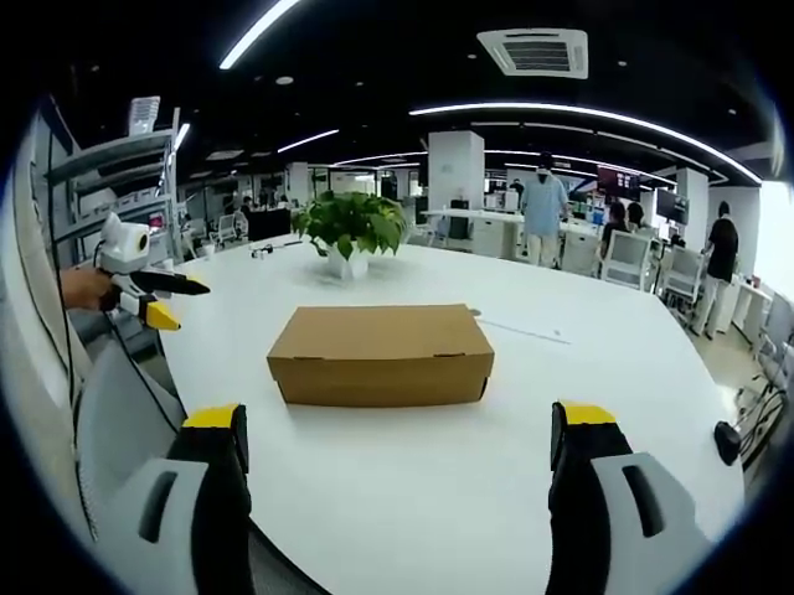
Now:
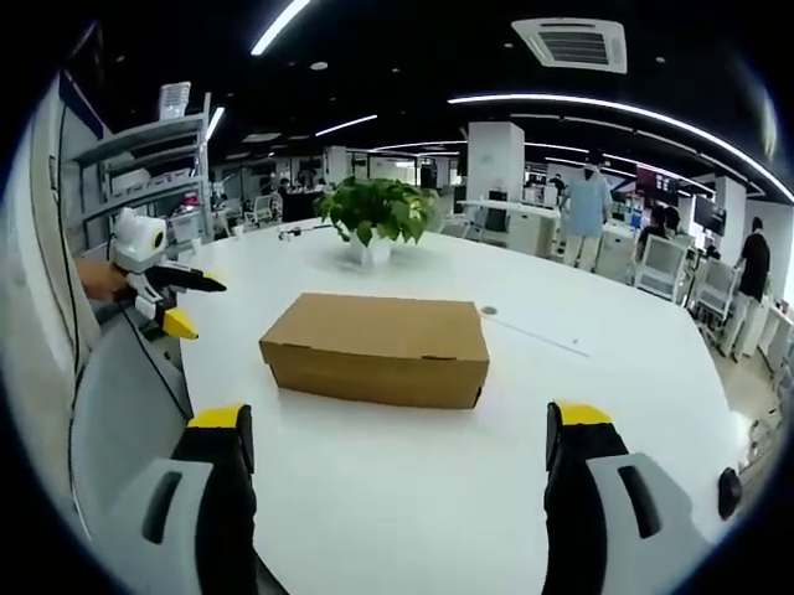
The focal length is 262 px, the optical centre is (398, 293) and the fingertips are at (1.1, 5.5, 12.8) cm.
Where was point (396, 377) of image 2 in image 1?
[403, 379]
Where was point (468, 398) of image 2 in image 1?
[475, 390]
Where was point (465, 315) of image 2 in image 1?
[460, 316]
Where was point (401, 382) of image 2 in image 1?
[408, 383]
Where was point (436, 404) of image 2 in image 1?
[441, 401]
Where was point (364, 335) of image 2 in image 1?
[372, 341]
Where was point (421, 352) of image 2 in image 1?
[432, 351]
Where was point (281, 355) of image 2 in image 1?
[289, 369]
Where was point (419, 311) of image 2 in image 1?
[418, 316]
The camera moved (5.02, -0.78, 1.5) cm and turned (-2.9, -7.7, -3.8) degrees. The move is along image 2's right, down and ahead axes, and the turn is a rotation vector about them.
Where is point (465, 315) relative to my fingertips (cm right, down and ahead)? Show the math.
Same point in image 1: (460, 316)
Lens distortion: small
Without the rotation = (460, 316) rotated by (2.9, 7.7, 3.8) degrees = (497, 309)
Parallax in x = 497 - 465 = 32 px
Pixels from centre = 497 - 398 = 99 px
Depth = (focal length × move right - pixels from centre × move ahead) / parallax = (262 × 5.02 - 99 × 1.5) / 32 = (1315.24 - 148.5) / 32 = 1166.74 / 32 = 36.5 cm
Right of the camera ≈ 9.7 cm
Down from the camera ≈ 3.2 cm
From the fingertips = (right, down, depth) - fingertips = (9.7, 3.2, 36.5) - (1.1, 5.5, 12.8) = (8.6, -2.3, 23.7) cm
Between the fingers? no
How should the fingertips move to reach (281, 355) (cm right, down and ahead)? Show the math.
Same point in image 1: (289, 369)
Lens distortion: small
Without the rotation = (289, 369) rotated by (2.9, 7.7, 3.8) degrees = (325, 346)
Parallax in x = 325 - 281 = 44 px
Pixels from centre = 325 - 398 = -73 px
Depth = (focal length × move right - pixels from centre × move ahead) / parallax = (262 × 5.02 - (-73) × 1.5) / 44 = (1315.24 - (-109.5)) / 44 = 1424.74 / 44 = 32.4 cm
Right of the camera ≈ -15.9 cm
Down from the camera ≈ 8.4 cm
From the fingertips = (right, down, depth) - fingertips = (-15.9, 8.4, 32.4) - (1.1, 5.5, 12.8) = (-17.0, 2.9, 19.6) cm
Between the fingers? no
